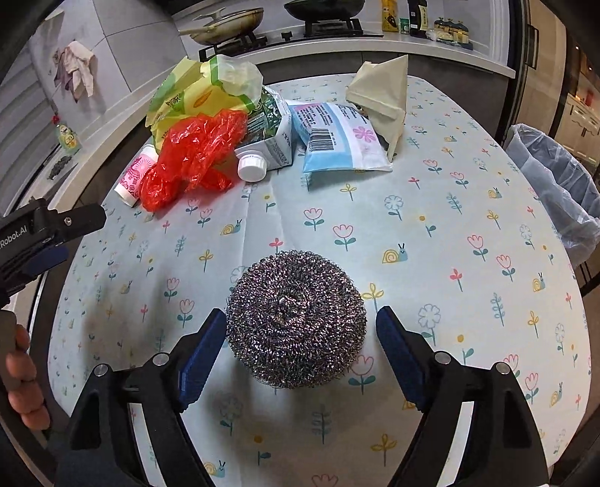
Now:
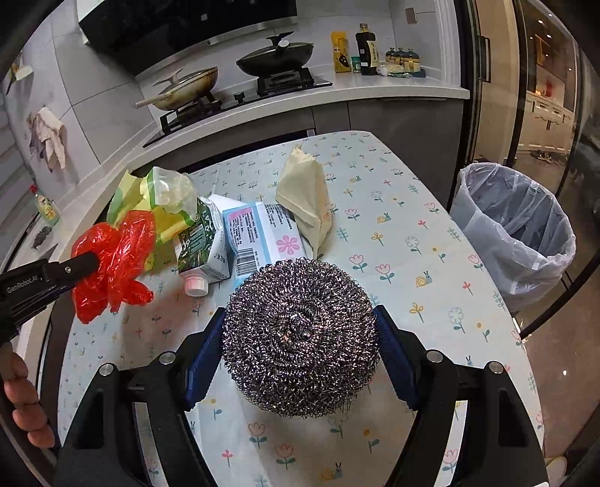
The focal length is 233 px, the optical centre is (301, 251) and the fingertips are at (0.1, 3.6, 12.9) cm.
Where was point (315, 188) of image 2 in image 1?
[400, 84]
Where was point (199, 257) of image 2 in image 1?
[265, 133]
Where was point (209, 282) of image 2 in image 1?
[267, 166]
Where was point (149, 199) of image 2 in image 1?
[210, 77]
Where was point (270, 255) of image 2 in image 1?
[348, 138]
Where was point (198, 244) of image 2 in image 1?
[258, 129]
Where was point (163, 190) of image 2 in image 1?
[228, 70]
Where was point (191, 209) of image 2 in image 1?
[254, 93]
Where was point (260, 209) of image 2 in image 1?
[331, 105]
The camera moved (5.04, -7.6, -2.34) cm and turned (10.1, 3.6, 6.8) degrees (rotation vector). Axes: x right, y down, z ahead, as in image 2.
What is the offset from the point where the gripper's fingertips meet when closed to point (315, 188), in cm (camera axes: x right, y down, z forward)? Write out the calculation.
In image 1: (400, 84)
Lens distortion: too large to triangulate
Estimated depth ≈ 20.9 cm
Right of the camera ≈ 1.2 cm
Down from the camera ≈ -5.8 cm
From the fingertips = (right, down, depth) − fingertips = (1.2, -5.8, 20.9) − (0.1, 3.6, 12.9) = (1.1, -9.4, 8.0) cm
Would the fingertips close on that exact spot? no
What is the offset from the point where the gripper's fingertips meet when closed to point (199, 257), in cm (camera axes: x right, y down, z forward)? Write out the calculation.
In image 1: (265, 133)
Lens distortion: too large to triangulate
Estimated depth ≈ 23.0 cm
Right of the camera ≈ -10.8 cm
Down from the camera ≈ 0.6 cm
From the fingertips = (right, down, depth) − fingertips = (-10.8, 0.6, 23.0) − (0.1, 3.6, 12.9) = (-10.9, -3.0, 10.1) cm
Would the fingertips close on that exact spot? no
